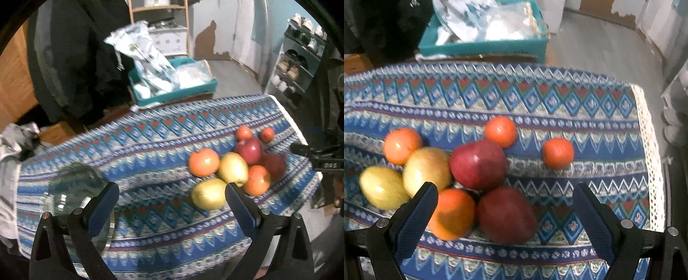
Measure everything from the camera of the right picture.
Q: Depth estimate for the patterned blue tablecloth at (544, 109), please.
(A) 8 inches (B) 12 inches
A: B
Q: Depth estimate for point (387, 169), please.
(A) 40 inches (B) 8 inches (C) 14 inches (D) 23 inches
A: B
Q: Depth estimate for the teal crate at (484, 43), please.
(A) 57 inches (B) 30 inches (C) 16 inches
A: C
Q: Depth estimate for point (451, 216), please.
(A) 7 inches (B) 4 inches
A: A
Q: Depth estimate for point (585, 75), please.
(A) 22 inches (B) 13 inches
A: B
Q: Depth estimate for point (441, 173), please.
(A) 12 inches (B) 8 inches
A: B
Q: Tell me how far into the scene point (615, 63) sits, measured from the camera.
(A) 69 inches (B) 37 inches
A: B
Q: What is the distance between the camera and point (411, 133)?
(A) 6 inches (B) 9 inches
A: B
